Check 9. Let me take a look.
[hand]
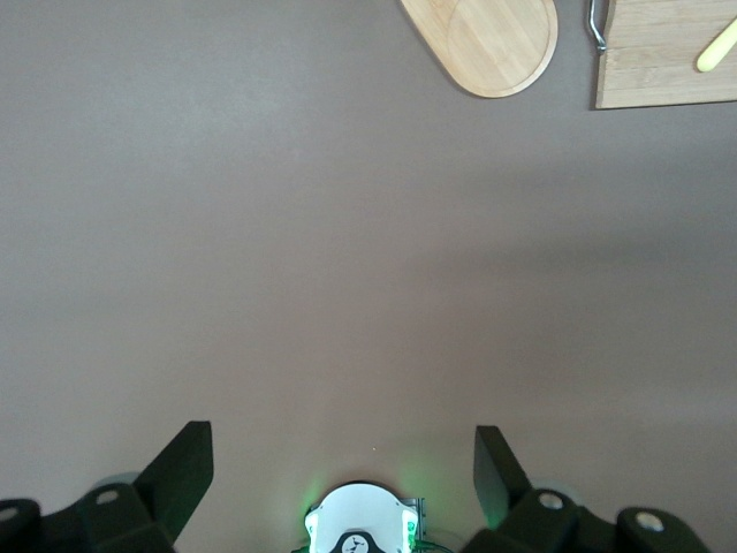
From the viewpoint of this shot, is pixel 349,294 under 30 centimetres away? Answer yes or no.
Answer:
no
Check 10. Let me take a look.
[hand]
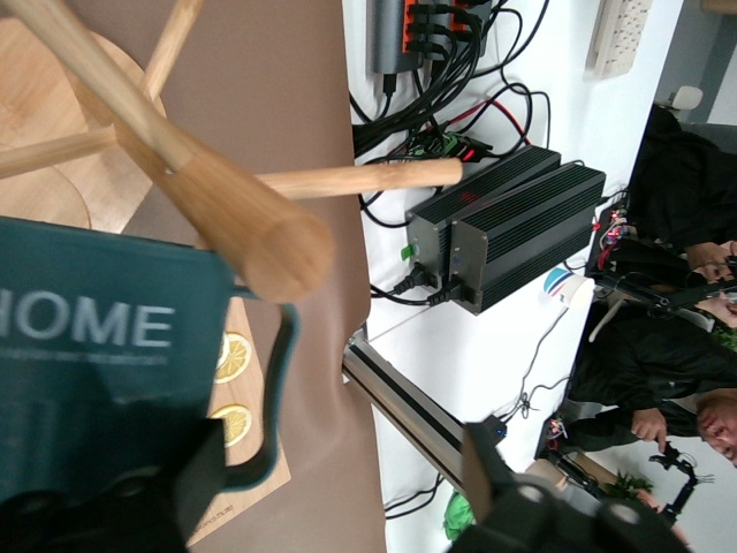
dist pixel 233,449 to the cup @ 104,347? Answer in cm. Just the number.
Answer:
46.5
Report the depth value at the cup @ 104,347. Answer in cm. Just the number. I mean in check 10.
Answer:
11.3
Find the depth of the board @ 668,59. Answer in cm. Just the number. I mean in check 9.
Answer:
51.8
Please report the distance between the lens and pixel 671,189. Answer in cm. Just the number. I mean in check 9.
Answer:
58.1
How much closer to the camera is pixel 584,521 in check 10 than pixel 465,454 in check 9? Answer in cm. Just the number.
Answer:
61.3
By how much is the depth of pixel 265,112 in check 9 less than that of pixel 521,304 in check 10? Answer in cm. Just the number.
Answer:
33.9
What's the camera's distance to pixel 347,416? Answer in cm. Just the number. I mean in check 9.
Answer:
69.4
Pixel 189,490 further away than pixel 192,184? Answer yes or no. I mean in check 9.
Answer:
no
